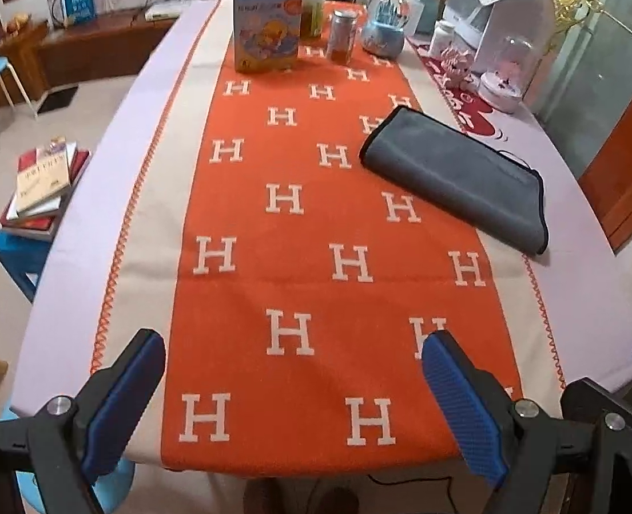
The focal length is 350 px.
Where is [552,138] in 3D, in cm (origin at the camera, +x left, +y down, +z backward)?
(-65.6, -31.0, -76.8)

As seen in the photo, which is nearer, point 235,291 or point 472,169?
point 235,291

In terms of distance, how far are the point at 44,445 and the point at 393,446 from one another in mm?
299

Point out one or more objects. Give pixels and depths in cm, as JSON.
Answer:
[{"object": "orange H-patterned runner", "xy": [291, 222], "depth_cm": 40.5}, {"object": "blue box", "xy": [266, 23], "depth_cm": 50.8}, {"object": "grey towel", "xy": [455, 180], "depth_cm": 45.9}, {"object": "jar", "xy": [342, 36], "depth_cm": 58.7}, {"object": "snow globe", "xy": [385, 23], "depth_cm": 63.3}, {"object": "bottle", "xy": [313, 6], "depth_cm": 59.7}]

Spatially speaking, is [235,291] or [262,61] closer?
[235,291]

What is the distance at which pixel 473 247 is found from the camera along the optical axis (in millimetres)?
420

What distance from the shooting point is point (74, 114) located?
5.154 ft

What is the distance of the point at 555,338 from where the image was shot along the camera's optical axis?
1.190ft

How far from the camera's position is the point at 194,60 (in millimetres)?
597

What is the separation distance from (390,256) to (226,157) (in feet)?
0.825

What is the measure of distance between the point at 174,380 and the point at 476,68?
0.857m

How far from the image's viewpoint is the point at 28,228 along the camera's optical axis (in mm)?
579

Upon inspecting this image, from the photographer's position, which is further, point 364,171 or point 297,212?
point 364,171

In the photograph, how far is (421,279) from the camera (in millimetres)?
387

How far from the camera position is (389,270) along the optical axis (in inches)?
15.23

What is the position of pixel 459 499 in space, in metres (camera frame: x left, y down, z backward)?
(-0.472, 0.777, -0.860)

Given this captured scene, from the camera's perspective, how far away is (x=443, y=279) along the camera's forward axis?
39.0cm

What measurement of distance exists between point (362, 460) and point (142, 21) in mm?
2271
